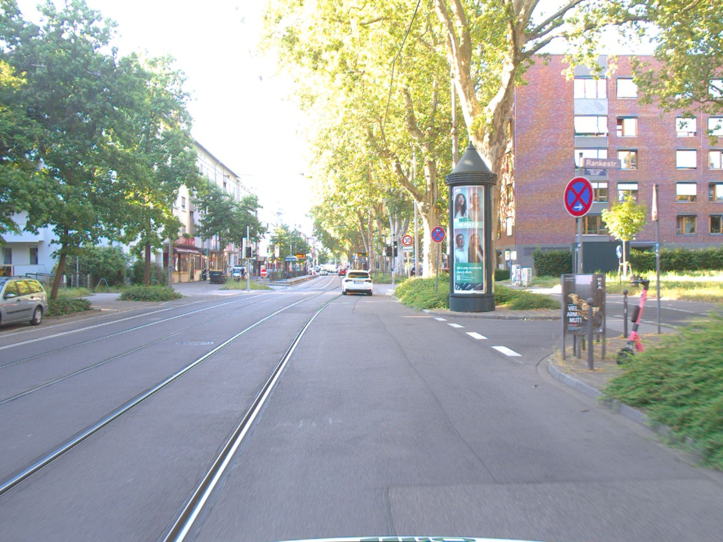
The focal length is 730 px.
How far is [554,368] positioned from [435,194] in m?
32.2

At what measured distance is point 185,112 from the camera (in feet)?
139

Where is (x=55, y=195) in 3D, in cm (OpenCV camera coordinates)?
(-1098, -259, 2648)

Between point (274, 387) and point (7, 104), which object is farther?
point (7, 104)

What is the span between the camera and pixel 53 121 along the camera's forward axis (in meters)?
32.1

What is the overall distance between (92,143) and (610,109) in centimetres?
5503

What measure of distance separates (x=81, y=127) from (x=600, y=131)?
51.7 m

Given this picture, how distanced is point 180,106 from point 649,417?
123 feet

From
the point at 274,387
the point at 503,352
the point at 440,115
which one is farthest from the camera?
the point at 440,115

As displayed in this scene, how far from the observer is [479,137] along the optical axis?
26.8 metres

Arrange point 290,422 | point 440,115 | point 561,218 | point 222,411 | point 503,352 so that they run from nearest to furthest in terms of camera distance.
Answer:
point 290,422
point 222,411
point 503,352
point 440,115
point 561,218

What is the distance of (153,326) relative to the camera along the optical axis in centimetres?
2004

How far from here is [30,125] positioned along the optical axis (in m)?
27.1

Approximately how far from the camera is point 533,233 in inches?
2730

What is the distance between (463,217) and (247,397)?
16.2 meters

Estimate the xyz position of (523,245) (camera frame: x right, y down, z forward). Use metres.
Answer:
(15.43, -2.30, 69.35)

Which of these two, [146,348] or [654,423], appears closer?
[654,423]

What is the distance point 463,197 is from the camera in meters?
24.0

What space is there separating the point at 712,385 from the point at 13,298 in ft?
67.1

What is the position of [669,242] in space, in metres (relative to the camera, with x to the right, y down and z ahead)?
(6.31, -0.56, 14.82)

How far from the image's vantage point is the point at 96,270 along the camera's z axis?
48909 mm

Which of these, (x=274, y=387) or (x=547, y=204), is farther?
(x=547, y=204)

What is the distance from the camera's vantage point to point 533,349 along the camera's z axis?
44.2ft
